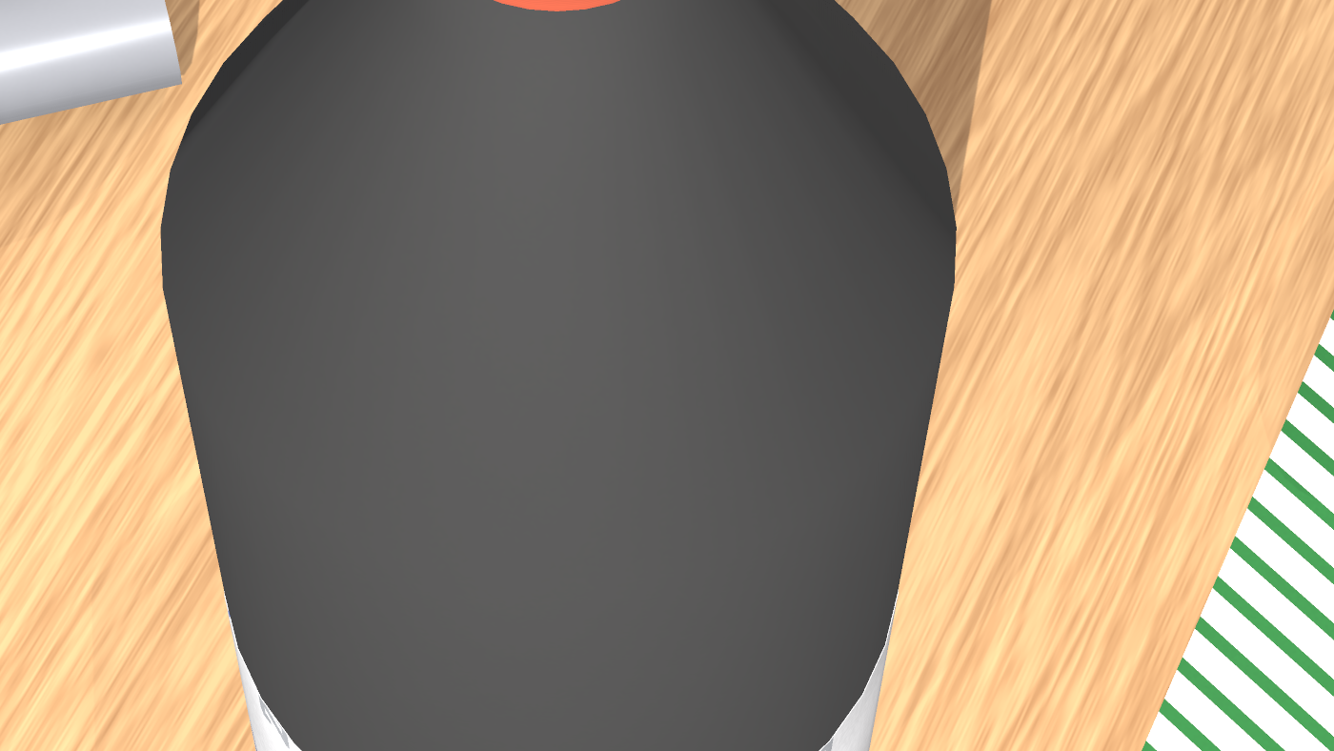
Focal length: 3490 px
<question>distance from the surface at [406, 405] to the surface at [25, 349], in cm?</question>
<answer>The vector from the surface at [406, 405] to the surface at [25, 349] has a length of 30.2 centimetres.</answer>
<question>Estimate, in the real 3D scene, the distance from the surface at [317, 678] to the surface at [749, 688]. Report lengths in cm.</question>
<answer>In the real scene, the surface at [317, 678] and the surface at [749, 688] are separated by 5.1 centimetres, point to point.</answer>
<question>Between the surface at [1142, 88] and the surface at [702, 749], what's the distance, in cm?</question>
<answer>Straight-line distance, the surface at [1142, 88] to the surface at [702, 749]: 29.8 centimetres.</answer>
<question>Need the closer of the surface at [749, 688] and the surface at [1142, 88] to the camera.</question>
<answer>Of the surface at [749, 688] and the surface at [1142, 88], nearest the camera position is the surface at [749, 688].</answer>
<question>Are the camera and the surface at [317, 678] separated by more than 30 centimetres? Reply YES or NO.</question>
<answer>YES.</answer>
